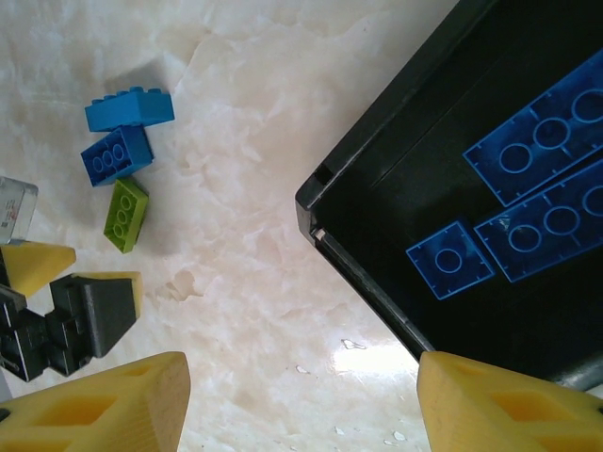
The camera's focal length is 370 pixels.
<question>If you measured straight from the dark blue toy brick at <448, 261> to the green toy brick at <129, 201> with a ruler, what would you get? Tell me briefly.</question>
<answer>Just about 0.26 metres.</answer>
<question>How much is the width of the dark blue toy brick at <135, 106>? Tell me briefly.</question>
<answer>Around 0.02 metres, I'd say.</answer>
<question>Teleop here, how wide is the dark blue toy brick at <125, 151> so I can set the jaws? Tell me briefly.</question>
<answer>I'd put it at 0.03 metres.</answer>
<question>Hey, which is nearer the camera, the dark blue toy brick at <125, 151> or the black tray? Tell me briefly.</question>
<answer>The black tray sits closer.</answer>
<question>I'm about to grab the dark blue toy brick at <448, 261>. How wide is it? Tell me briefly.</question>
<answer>Roughly 0.03 metres.</answer>
